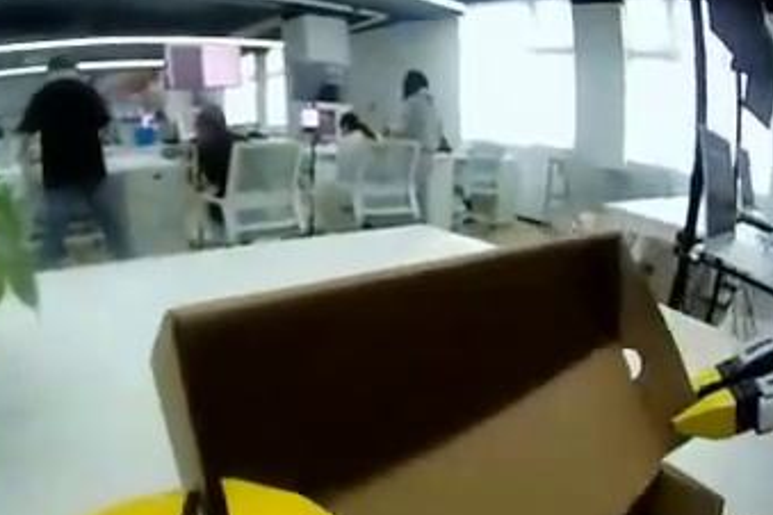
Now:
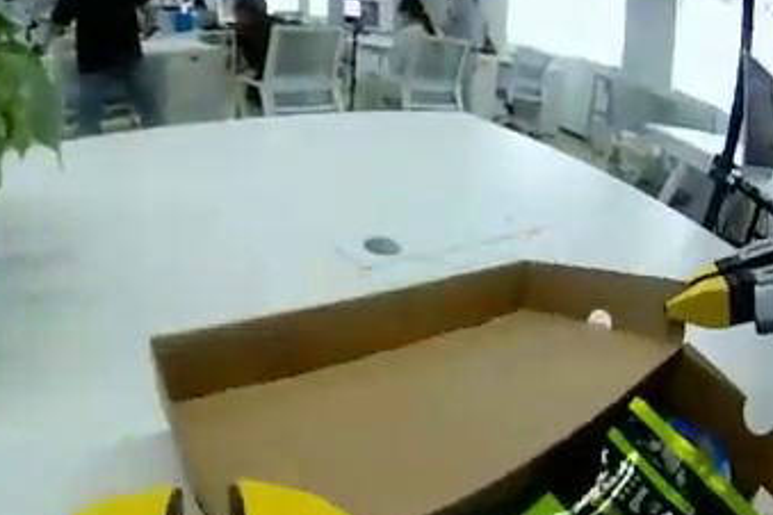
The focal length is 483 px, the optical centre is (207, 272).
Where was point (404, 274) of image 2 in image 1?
hidden
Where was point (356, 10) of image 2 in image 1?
[314, 120]
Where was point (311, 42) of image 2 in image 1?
[271, 156]
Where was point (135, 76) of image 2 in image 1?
[99, 194]
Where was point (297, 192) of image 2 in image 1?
hidden
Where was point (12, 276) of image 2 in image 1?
out of view
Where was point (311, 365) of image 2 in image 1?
out of view
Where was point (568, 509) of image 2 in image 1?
out of view
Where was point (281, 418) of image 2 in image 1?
out of view
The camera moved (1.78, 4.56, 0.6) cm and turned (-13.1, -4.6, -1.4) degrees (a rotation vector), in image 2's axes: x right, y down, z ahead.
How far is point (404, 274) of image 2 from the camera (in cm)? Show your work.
Match in image 1: hidden, so can't triangulate
Depth by eye ≈ 43.2 cm
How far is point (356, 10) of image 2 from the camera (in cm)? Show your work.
Match in image 1: (314, 120)
Lens distortion: too large to triangulate
Depth by eye ≈ 329.5 cm
